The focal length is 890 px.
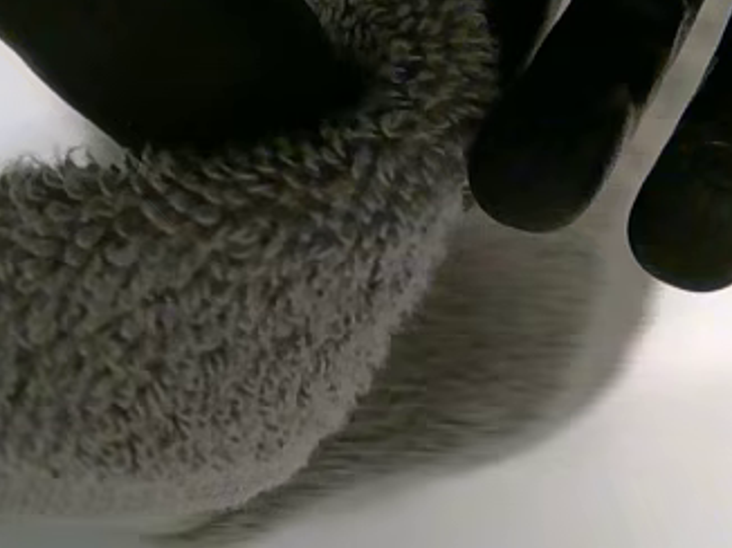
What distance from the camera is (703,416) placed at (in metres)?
0.251

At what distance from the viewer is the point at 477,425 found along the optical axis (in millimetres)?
213

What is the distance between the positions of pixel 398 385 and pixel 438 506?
29mm

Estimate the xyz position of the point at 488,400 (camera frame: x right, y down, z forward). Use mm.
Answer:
(30, 31, 217)

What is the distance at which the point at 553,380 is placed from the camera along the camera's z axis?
22.9 cm

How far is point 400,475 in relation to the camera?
198 millimetres

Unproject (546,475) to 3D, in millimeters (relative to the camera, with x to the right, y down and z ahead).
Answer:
(45, 50, 217)

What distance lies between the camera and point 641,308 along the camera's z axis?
0.253m

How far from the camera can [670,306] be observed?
261mm

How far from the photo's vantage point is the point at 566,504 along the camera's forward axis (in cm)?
21.7

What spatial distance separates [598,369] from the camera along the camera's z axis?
238 mm

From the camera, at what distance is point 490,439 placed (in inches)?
8.38

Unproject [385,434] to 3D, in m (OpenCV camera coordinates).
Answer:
(0.005, 0.036, 0.200)
